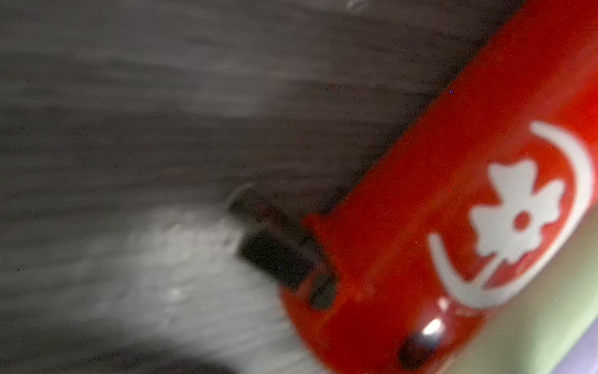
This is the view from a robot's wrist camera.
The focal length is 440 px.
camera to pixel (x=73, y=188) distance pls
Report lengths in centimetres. 6.6 centimetres
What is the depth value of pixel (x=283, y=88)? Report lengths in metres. 0.072 metres
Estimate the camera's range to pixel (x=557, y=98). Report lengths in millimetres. 64 millimetres
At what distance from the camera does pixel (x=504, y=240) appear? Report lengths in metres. 0.066 metres
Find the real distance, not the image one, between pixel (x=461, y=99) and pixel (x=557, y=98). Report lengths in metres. 0.016 metres
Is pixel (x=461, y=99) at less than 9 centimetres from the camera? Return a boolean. true
